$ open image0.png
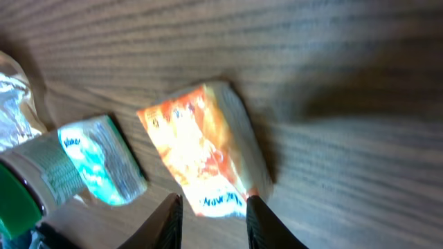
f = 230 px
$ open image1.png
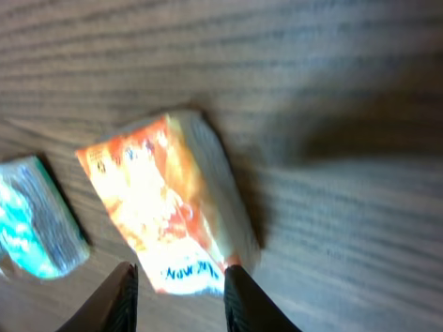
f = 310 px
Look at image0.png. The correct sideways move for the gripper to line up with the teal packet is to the left.
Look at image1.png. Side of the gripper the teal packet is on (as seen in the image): left
